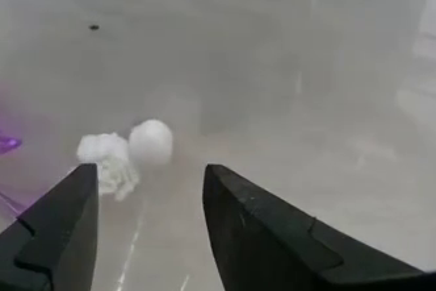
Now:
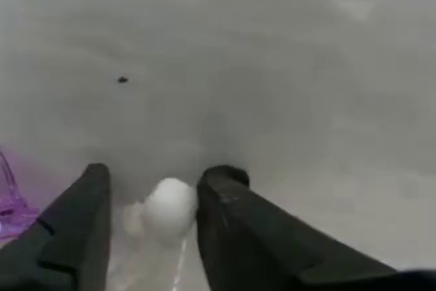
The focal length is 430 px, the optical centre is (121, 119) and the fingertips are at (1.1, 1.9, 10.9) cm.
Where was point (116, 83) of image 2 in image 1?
[88, 30]
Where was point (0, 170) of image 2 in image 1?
out of view
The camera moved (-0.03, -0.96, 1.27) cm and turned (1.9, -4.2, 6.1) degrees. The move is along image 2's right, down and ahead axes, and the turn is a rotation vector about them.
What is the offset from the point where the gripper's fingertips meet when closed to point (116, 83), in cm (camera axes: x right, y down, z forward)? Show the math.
Match in image 1: (88, 30)
Lens distortion: small
Without the rotation = (88, 30) rotated by (-1.9, 4.2, -6.1) degrees = (111, 47)
Shift in y = 47 - 83 = -36 px
Pixels from centre = 47 - 119 = -72 px
Depth = (focal length * move down - pixels from centre * move ahead) / shift = (430 * (-0.96) - (-72) * 1.27) / (-36) = (-412.8 - (-91.44)) / (-36) = -321.36 / (-36) = 8.9 cm
Right of the camera = (x - centre x) * depth / focal length = (116 - 121) * 8.9 / 430 = -0.1 cm
Down from the camera = (y - centre y) * depth / focal length = (83 - 119) * 8.9 / 430 = -0.7 cm
Offset = (right, down, depth) - fingertips = (-0.1, -0.7, 8.9) - (1.1, 1.9, 10.9) = (-1.2, -2.6, -2.0) cm
If I closed now, would that point be between the fingertips? no
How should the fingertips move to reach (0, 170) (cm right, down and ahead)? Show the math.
Match in image 1: out of view, so can't triangulate
Depth ~ 10.6 cm
Right of the camera = (x - centre x) * depth / focal length = (0 - 121) * 10.6 / 430 = -3.0 cm
Down from the camera = (y - centre y) * depth / focal length = (170 - 119) * 10.6 / 430 = 1.3 cm
Offset = (right, down, depth) - fingertips = (-3.0, 1.3, 10.6) - (1.1, 1.9, 10.9) = (-4.1, -0.6, -0.3) cm
If I closed now, would that point be between the fingertips? maybe
